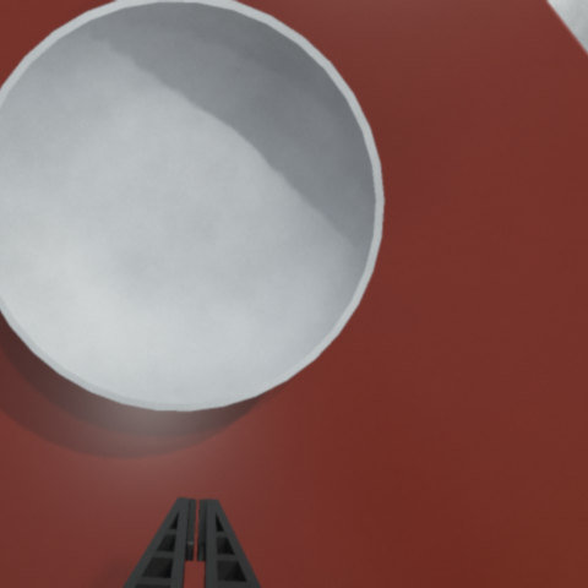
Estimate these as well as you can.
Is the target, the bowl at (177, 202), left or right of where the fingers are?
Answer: left
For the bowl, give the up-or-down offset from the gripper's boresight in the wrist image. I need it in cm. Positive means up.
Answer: +7.8
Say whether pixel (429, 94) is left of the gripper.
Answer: no
